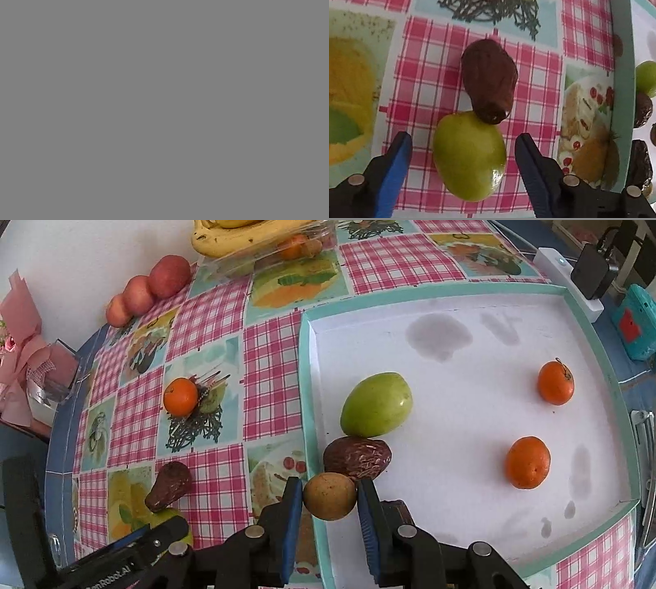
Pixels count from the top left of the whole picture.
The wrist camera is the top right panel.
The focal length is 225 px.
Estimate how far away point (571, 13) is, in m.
0.181
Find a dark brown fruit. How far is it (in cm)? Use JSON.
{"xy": [489, 85], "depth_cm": 10.5}
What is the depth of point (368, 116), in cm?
12.3
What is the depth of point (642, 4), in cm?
19.1
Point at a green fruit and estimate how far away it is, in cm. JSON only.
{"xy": [468, 162], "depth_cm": 10.1}
